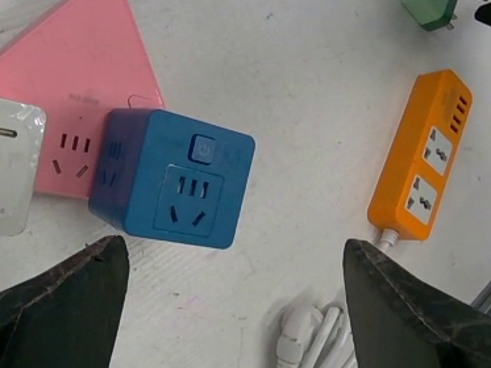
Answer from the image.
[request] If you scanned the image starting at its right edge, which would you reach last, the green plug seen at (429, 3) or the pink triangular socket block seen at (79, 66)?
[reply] the pink triangular socket block
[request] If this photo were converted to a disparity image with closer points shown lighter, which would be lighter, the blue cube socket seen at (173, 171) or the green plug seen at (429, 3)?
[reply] the blue cube socket
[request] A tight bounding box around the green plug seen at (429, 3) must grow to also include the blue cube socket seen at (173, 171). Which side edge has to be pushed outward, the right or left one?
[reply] left
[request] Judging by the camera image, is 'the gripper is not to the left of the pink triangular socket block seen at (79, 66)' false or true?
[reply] true
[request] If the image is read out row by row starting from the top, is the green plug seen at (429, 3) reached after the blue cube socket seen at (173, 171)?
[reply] no
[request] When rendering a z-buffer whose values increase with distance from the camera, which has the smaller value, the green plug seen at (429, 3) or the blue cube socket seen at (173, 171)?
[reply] the blue cube socket
